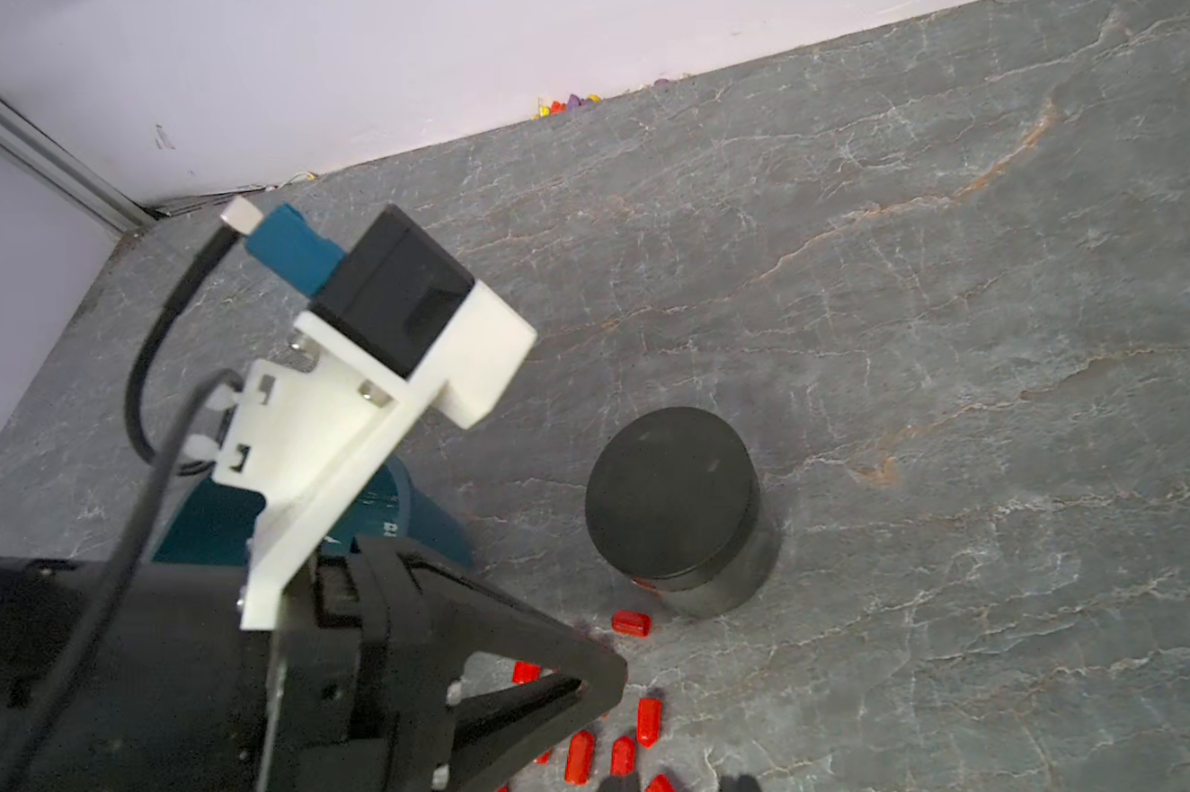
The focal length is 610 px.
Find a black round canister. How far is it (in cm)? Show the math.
Position in the image: (681, 529)
Endpoints: (597, 548), (759, 483)
Apparent size = √((759 - 597)² + (548 - 483)²) = 175 px
Actual size ≈ 6.6 cm
Depth = focal length × actual size / apparent size = 610 × 6.6 / 175 = 23.0 cm
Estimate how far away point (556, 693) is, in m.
0.183
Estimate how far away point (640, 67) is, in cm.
44.0
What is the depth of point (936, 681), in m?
0.230
